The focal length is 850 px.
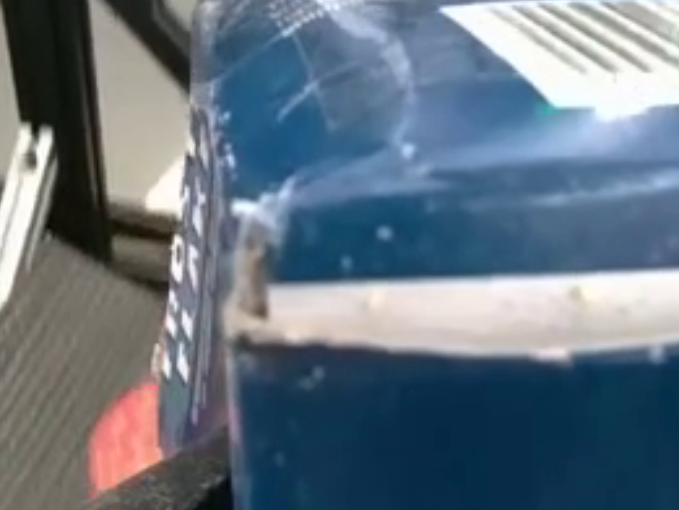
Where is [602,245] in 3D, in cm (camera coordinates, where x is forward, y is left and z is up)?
(5.5, -1.8, 0.1)

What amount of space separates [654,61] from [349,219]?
0.110ft

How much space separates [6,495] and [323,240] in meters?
0.434

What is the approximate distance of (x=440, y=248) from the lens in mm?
56

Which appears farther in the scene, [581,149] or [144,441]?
[144,441]

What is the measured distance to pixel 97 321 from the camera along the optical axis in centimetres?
53.7

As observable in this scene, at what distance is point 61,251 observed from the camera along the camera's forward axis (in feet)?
1.883

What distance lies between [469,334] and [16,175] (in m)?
0.556

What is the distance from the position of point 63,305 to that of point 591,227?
20.41 inches

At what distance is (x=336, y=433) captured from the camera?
59mm

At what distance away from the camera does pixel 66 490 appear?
44.9 cm

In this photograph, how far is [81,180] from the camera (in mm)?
590

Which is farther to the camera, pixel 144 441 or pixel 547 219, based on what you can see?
pixel 144 441

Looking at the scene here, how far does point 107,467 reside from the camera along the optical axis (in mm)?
392

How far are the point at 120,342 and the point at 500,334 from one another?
1.635 ft

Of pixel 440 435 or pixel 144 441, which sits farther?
pixel 144 441

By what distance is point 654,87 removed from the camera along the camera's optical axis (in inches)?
2.60

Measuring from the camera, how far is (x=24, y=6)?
0.531m

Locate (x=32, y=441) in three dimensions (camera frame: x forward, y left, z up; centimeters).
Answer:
(46.6, 16.1, -10.0)

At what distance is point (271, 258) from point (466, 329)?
1.4cm

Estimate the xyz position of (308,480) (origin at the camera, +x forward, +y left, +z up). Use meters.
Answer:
(0.061, 0.002, -0.016)
